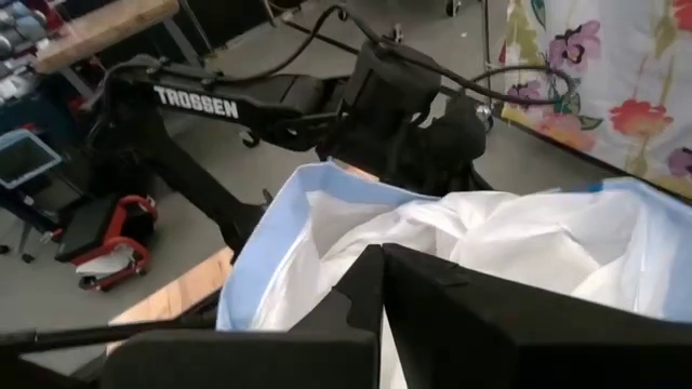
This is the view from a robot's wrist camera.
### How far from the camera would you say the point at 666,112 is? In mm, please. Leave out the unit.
1005

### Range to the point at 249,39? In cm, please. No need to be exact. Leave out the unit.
400

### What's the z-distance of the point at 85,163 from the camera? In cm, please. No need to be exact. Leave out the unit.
212

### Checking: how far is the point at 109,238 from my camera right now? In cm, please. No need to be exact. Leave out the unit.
175

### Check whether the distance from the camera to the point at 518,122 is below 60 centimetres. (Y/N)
N

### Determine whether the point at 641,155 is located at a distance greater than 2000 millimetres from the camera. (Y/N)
N

